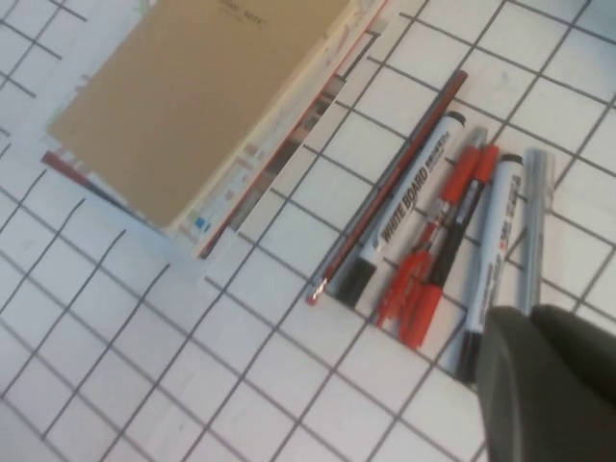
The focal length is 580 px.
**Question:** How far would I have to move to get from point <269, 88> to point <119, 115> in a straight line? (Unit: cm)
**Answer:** about 11.8 centimetres

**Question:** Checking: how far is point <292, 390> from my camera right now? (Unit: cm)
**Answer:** about 37.4 centimetres

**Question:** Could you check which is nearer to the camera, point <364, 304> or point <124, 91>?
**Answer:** point <364, 304>

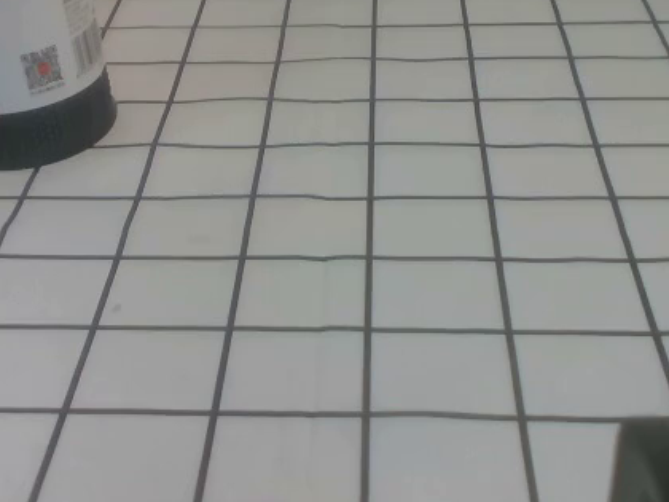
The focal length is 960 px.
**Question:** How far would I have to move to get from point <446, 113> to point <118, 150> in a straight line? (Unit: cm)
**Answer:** about 14.8 centimetres

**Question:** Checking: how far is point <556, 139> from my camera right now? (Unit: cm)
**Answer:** about 42.3 centimetres

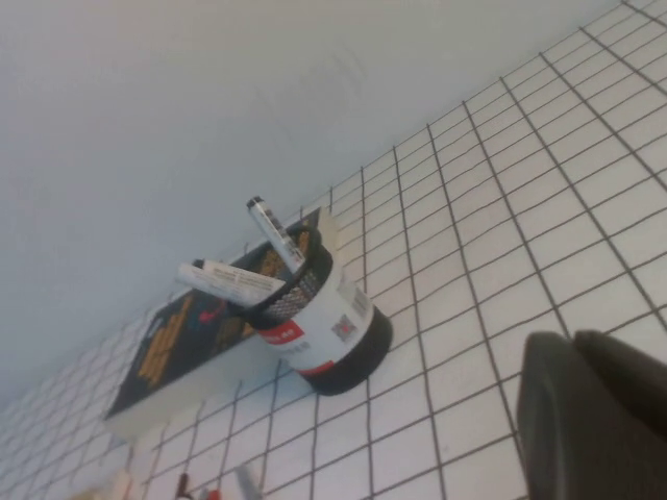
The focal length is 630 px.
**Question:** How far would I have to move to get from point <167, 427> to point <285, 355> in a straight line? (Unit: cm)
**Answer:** about 21.7 centimetres

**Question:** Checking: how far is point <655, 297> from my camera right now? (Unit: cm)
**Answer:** about 35.5 centimetres

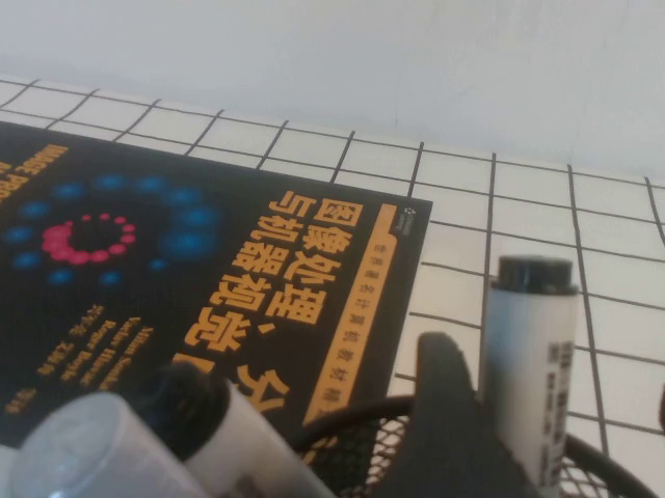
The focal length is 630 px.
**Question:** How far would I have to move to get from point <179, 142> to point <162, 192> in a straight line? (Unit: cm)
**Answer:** about 11.1 centimetres

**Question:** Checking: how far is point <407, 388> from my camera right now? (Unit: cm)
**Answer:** about 26.1 centimetres

